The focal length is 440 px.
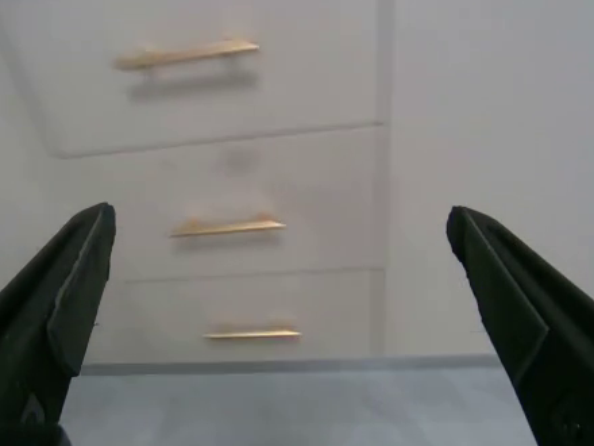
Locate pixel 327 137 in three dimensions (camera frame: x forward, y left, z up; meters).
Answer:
(0.550, -0.035, 0.105)

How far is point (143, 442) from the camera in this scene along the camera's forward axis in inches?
29.64

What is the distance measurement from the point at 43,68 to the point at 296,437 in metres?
0.678

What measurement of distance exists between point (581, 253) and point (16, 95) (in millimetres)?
801

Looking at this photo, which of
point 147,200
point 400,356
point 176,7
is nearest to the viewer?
point 176,7

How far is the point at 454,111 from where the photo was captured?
1.753ft

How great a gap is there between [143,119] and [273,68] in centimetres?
17.2

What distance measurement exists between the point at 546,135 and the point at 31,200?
689 mm

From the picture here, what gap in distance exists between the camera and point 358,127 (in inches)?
21.41

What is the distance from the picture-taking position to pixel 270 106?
0.523 metres

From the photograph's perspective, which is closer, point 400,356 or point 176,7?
point 176,7

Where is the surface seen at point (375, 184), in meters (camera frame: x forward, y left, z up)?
(0.598, -0.102, 0.051)

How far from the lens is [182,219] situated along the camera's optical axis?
632 millimetres

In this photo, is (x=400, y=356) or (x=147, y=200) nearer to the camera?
(x=147, y=200)

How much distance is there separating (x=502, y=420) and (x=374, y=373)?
0.722ft

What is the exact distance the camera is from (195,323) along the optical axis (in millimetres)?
795

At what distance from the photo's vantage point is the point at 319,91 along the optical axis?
51.4 centimetres

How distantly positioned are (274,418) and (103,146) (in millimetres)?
550

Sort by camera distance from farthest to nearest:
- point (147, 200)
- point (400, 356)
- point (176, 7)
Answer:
1. point (400, 356)
2. point (147, 200)
3. point (176, 7)

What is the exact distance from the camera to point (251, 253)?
678mm

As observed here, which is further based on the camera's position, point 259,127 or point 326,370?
point 326,370

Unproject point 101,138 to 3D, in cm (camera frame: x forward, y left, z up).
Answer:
(54.3, 25.2, 10.9)

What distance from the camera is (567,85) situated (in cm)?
51.8
